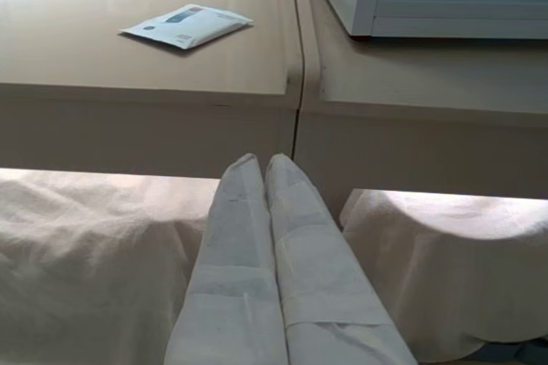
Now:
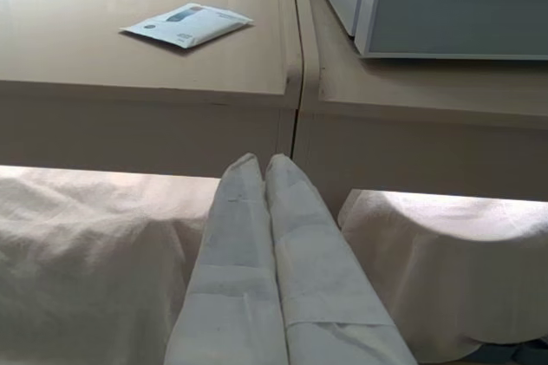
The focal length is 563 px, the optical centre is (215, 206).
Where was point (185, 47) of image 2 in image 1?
[184, 48]
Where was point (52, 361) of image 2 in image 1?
[55, 363]
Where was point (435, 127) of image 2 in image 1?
[436, 125]
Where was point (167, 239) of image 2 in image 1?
[169, 240]
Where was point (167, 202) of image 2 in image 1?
[168, 203]
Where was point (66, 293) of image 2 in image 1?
[68, 295]
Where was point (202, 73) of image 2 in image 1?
[202, 74]
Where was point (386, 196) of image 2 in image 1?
[388, 195]
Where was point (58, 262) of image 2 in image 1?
[60, 264]
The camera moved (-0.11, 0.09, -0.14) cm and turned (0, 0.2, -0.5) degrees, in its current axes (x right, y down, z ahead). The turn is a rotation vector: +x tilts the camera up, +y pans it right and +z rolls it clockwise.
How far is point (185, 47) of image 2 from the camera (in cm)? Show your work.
Same point in image 1: (184, 48)
Lens distortion: small
With the camera's turn undone = (184, 48) rotated by (0, -0.2, 0.5) degrees = (183, 48)
Shift in x = 183 - 185 = -2 px, too small to triangulate
Estimated depth ≈ 57.7 cm
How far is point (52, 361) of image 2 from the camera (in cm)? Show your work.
Same point in image 1: (55, 363)
Lens distortion: small
With the camera's turn undone = (55, 363) rotated by (0, -0.2, 0.5) degrees = (52, 362)
Shift in y = 362 - 361 = 1 px, too small to triangulate
Estimated depth ≈ 85.4 cm
